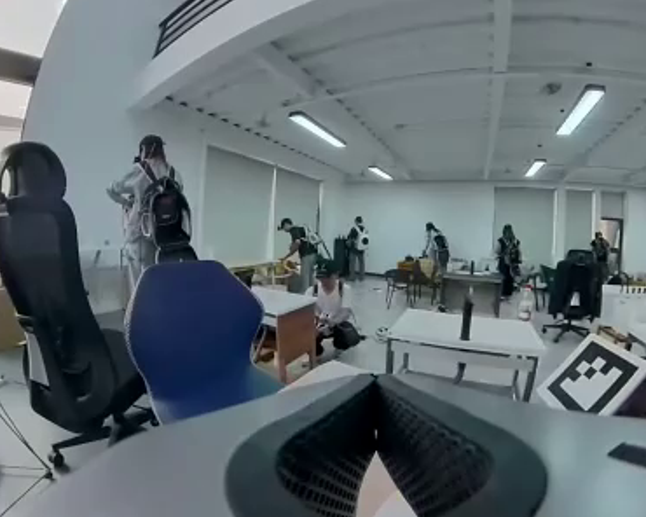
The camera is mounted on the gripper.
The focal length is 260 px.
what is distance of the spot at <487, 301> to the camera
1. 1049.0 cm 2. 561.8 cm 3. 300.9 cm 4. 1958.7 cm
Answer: 3
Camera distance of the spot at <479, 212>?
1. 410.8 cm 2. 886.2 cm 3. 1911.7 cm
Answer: 1
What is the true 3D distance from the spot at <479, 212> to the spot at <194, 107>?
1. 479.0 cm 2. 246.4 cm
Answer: 1
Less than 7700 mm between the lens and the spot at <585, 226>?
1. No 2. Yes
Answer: 2
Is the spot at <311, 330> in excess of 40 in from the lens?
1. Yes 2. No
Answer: 1
